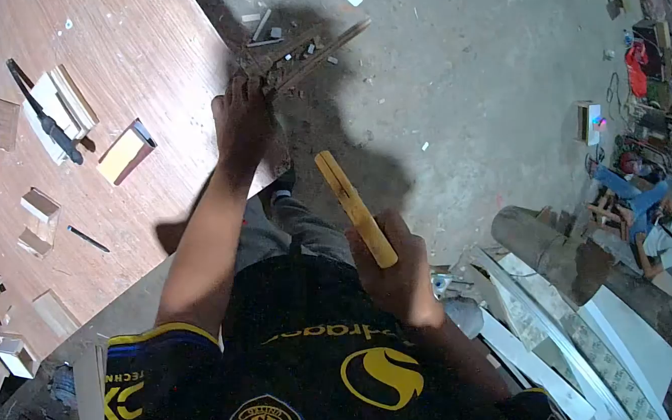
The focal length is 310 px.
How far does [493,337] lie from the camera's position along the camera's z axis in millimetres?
1820

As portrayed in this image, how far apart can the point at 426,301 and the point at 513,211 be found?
176.6 centimetres

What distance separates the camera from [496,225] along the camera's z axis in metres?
1.737

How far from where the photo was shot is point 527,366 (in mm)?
1598

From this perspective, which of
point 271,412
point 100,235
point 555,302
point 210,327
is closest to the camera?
point 271,412

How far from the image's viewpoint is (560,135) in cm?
182.3

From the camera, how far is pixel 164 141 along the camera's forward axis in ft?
1.472

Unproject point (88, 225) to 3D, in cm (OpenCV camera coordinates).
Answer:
(-47.1, 3.2, 45.4)

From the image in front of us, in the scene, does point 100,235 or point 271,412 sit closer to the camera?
point 271,412

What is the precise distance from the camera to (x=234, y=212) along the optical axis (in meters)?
0.389

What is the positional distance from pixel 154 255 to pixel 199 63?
14.27 inches

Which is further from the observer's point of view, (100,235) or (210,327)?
(100,235)

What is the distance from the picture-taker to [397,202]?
4.920 feet

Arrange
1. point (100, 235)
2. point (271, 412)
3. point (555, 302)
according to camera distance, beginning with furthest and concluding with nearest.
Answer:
point (555, 302) > point (100, 235) > point (271, 412)

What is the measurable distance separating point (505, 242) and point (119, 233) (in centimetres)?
189.1

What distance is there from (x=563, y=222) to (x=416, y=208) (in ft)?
4.898

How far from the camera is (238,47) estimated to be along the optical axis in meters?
1.038

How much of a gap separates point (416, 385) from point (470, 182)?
1.546m

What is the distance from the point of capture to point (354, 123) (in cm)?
130.0

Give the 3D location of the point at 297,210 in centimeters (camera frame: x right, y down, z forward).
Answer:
(-14.8, 0.0, 118.8)

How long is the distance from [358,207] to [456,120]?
1.350 meters

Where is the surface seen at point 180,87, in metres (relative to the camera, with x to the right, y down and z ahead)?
(-0.247, -0.195, 0.422)
